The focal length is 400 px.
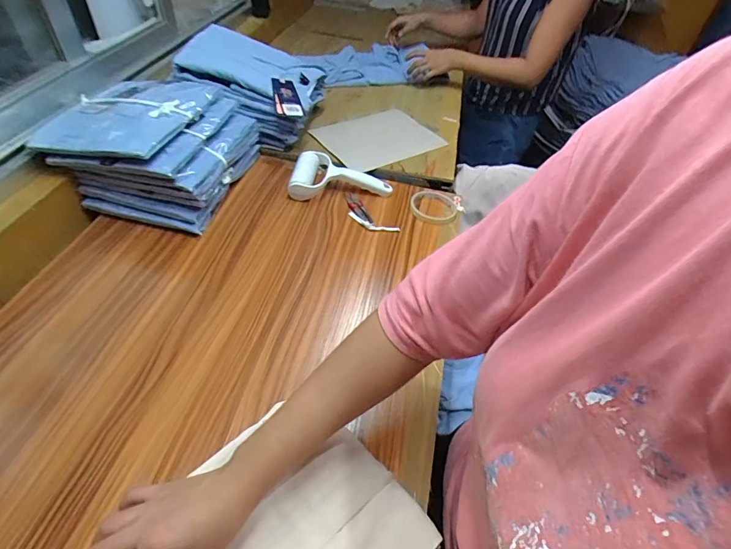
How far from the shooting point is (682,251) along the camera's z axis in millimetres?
179

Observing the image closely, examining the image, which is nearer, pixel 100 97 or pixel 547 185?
pixel 547 185

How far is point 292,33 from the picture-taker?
138.8cm

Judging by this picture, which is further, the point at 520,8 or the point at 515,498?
the point at 520,8

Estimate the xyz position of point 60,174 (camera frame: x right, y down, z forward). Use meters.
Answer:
(-0.503, -0.165, 0.667)

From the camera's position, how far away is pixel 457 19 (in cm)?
135.4

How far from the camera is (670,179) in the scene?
0.617ft

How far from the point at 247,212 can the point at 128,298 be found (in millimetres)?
239

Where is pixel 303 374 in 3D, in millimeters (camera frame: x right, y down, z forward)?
(-81, 131, 529)

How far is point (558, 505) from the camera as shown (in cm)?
21.1

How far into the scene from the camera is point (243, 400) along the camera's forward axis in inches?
19.58

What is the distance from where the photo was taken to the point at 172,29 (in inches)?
36.63

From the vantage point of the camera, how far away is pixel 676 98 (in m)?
0.191

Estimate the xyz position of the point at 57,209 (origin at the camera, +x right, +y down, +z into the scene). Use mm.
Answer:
(-473, -100, 622)

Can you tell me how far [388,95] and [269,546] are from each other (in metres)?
1.032

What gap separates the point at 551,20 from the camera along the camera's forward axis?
1008 mm

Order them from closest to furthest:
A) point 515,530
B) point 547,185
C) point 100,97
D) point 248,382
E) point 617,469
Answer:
point 617,469 < point 515,530 < point 547,185 < point 248,382 < point 100,97

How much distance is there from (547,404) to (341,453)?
269 millimetres

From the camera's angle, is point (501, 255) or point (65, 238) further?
point (65, 238)

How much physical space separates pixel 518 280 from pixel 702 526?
0.152m

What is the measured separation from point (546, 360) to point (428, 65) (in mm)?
1084

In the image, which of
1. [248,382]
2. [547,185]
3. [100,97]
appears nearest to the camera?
[547,185]

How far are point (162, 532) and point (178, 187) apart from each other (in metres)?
0.478
